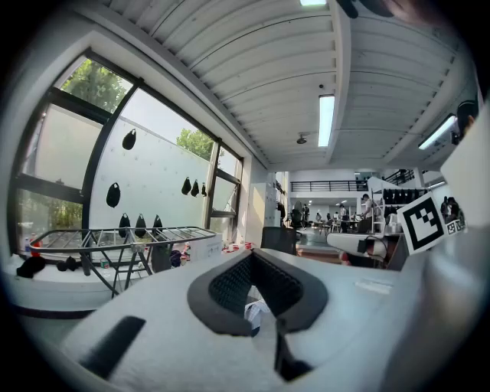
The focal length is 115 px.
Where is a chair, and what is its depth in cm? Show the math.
Location: (279, 239)
Opposite edges: (261, 236), (296, 241)
Apparent size = sqrt((296 - 261)^2 + (241 - 236)^2) = 35 px
Actual size ≈ 48.3 cm
Distance = focal length * actual size / apparent size = 115 * 48.3 / 35 = 158.7 cm
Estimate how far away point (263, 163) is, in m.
3.538
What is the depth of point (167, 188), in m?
1.390
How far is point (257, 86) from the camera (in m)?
1.325
